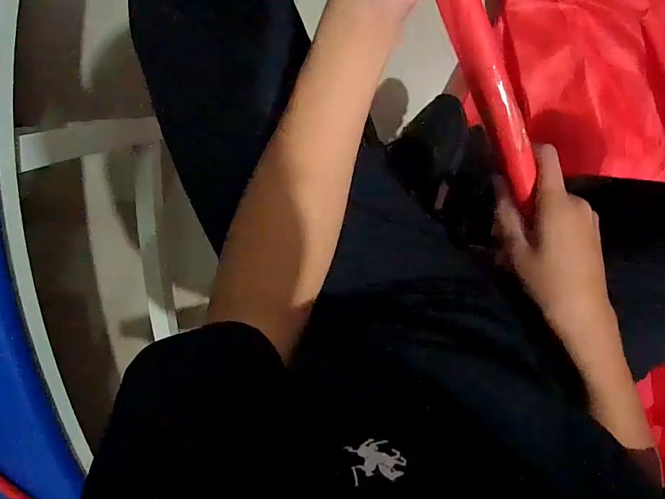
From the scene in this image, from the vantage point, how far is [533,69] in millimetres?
736

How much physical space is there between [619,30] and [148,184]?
0.983 m

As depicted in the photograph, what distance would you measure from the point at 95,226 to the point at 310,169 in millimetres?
917

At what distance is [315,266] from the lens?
0.323 m

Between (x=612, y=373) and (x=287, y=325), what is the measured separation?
252 mm

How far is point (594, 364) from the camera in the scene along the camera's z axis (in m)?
0.286

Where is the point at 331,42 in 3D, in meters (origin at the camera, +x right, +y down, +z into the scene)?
(-0.004, -0.129, 0.259)

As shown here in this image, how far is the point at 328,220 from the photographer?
0.313 meters

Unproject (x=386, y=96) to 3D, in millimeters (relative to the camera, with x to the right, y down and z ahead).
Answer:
(103, -302, 838)

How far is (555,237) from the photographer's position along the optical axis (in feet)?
0.914

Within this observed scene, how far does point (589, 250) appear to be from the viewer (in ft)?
0.920

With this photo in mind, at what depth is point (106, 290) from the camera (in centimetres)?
103.6

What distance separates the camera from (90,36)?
877mm

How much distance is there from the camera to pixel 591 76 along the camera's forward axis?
72.4 centimetres

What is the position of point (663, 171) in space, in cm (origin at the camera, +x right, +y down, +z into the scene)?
(75.9, -16.7, 80.9)
